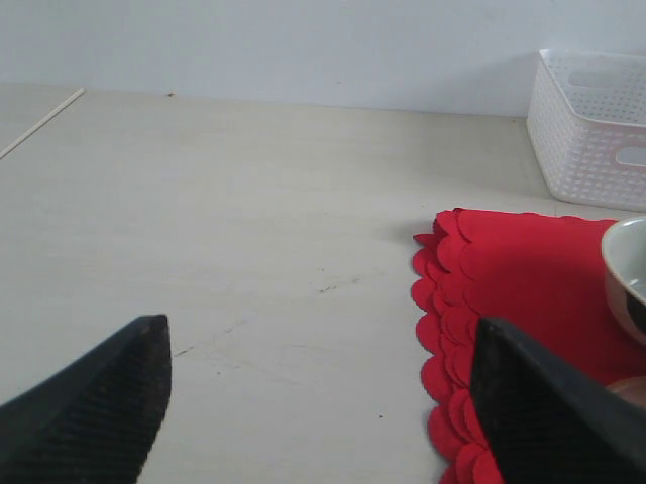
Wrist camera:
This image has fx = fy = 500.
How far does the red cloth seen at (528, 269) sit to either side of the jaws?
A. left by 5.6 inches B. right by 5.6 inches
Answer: B.
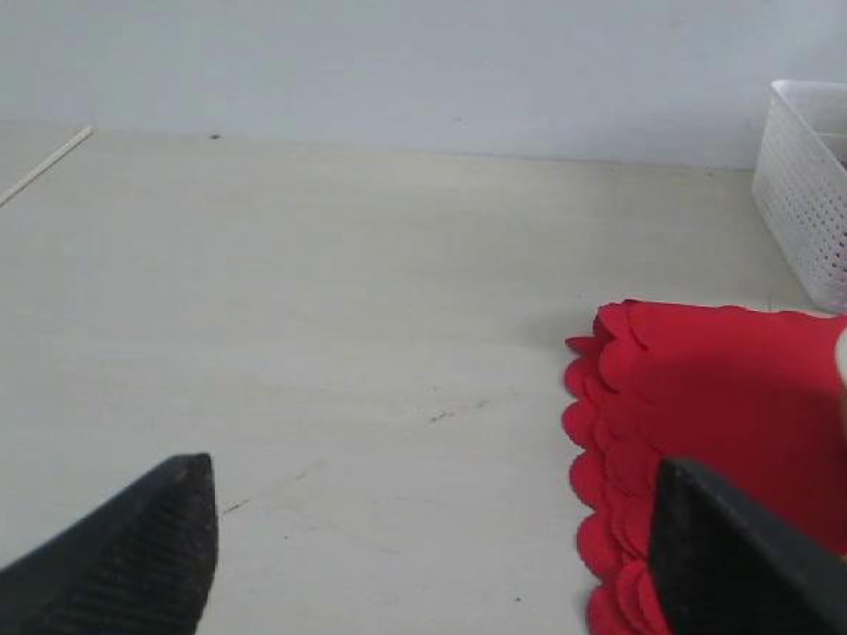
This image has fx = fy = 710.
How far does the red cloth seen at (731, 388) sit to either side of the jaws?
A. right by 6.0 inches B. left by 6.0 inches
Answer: A.
